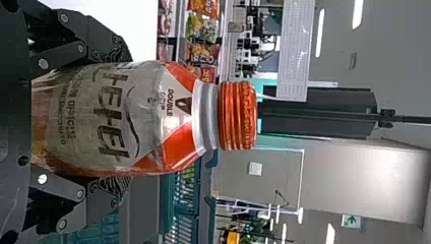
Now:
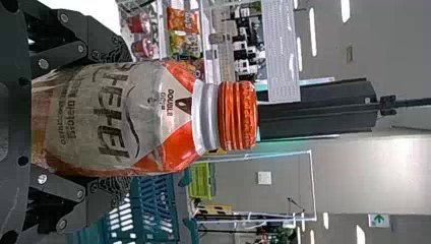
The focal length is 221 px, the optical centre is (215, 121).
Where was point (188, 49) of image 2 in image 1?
[205, 33]
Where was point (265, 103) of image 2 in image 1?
[272, 98]
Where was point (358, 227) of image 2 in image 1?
[330, 225]
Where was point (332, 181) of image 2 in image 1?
[319, 180]
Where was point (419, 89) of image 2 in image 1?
[413, 106]
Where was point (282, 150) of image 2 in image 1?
[276, 145]
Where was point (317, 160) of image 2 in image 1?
[308, 159]
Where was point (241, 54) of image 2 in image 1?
[245, 43]
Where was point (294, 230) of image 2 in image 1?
[268, 221]
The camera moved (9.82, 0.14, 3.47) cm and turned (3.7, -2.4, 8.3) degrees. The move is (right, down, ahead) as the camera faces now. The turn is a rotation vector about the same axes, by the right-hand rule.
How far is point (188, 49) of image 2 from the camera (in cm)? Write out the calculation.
In image 1: (205, 33)
Lens distortion: small
With the camera's turn undone = (205, 33) rotated by (-3.7, 2.4, -8.3) degrees = (203, 51)
Parallax in x = 203 − 188 = 15 px
Pixels from centre = 203 − 215 = -12 px
Depth = (focal length × move right − pixels from centre × move ahead) / parallax = (221 × 9.82 − (-12) × 3.47) / 15 = (2170.22 − (-41.64)) / 15 = 2211.86 / 15 = 147.5 cm
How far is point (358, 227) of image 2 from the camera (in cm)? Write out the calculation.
In image 1: (330, 225)
Lens distortion: small
With the camera's turn undone = (330, 225) rotated by (-3.7, 2.4, -8.3) degrees = (362, 226)
Parallax in x = 362 − 358 = 4 px, too small to triangulate
Depth ≈ 376.4 cm
